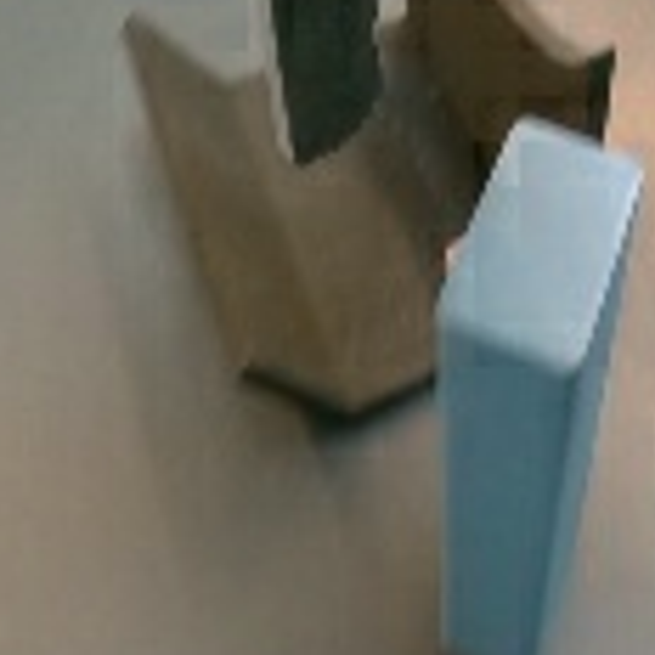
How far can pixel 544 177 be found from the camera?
160mm

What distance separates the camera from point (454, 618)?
21.0 centimetres

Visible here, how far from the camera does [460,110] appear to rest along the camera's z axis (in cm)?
31.0

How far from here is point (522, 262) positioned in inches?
5.96

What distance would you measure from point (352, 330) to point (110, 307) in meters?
0.080

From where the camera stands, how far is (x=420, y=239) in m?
0.285

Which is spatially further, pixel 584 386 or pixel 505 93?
pixel 505 93

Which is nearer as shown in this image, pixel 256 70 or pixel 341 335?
pixel 341 335

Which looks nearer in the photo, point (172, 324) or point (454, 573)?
point (454, 573)

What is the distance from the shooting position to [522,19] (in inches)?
9.85

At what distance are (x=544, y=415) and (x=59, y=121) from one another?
243 millimetres

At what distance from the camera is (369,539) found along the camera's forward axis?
0.242 meters

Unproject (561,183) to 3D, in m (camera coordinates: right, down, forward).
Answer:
(0.043, -0.020, 0.159)

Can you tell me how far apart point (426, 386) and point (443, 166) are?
6.6cm

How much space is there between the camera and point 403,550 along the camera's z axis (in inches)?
9.41

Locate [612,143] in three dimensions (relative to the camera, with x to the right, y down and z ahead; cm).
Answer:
(10.1, -4.9, 30.7)

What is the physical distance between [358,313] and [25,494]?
10.3cm

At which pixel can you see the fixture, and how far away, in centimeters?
(341, 200), 29.7 centimeters
